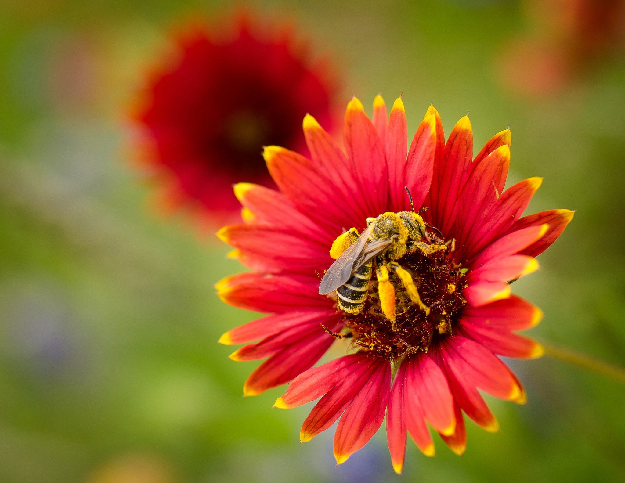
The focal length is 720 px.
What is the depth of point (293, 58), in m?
0.126
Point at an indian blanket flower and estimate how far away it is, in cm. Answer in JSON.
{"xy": [392, 315], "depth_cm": 8.6}
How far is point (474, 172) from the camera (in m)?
0.081
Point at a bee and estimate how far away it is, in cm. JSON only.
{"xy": [384, 253], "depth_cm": 9.0}
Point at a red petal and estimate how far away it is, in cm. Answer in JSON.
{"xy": [451, 175], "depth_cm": 8.4}
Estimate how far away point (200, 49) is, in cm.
12.6
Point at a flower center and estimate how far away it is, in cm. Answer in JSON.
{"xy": [409, 314], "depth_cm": 9.2}
